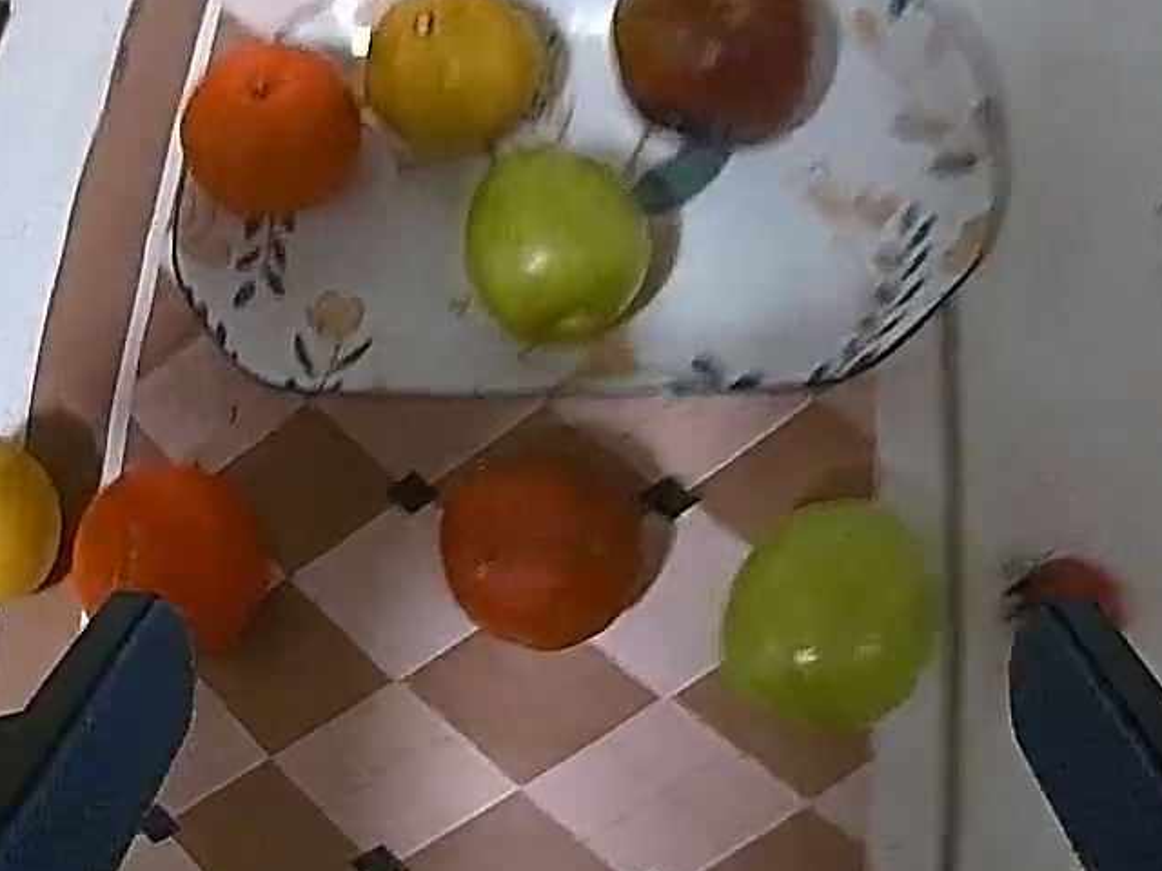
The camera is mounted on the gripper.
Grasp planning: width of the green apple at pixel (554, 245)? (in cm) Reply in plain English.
The physical width of the green apple at pixel (554, 245) comes out to 5.6cm.
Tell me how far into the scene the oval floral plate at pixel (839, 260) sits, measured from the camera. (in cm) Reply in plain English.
Seen from the camera, the oval floral plate at pixel (839, 260) lies at a depth of 34.0cm.
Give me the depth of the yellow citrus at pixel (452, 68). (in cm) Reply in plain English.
The yellow citrus at pixel (452, 68) lies at roughly 34.4cm from the camera.
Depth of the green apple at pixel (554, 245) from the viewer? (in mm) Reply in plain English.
The camera is separated from the green apple at pixel (554, 245) by 313mm.
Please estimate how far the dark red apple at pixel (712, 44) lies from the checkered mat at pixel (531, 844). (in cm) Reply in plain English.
The distance from the dark red apple at pixel (712, 44) to the checkered mat at pixel (531, 844) is 24.1cm.
